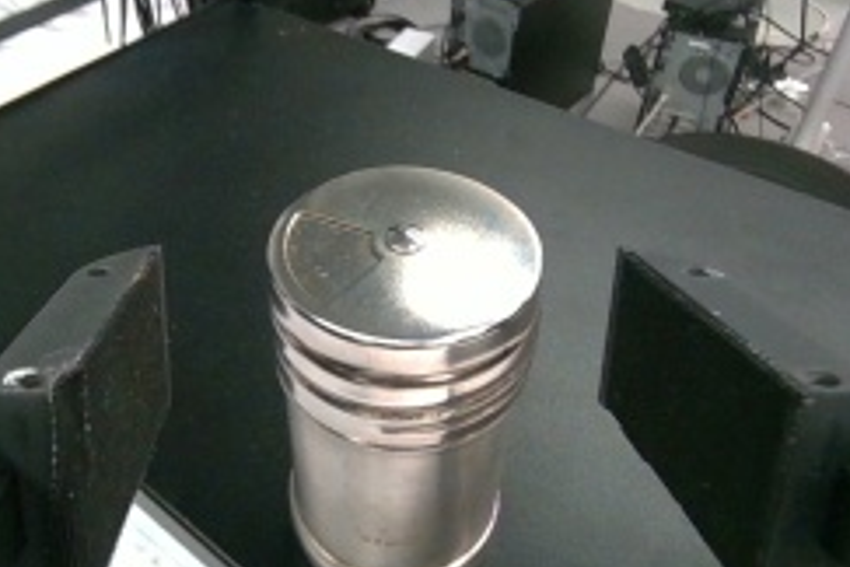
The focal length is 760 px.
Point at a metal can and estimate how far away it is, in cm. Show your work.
Position in the image: (404, 250)
Edges: (285, 390), (519, 390)
Span in the image = 519 − 285 = 234 px
Actual span ≈ 3.5 cm
Depth = focal length × actual span / span in the image = 760 × 3.5 / 234 = 11.4 cm
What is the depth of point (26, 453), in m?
0.067
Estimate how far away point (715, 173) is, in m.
0.251
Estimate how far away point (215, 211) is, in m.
0.246
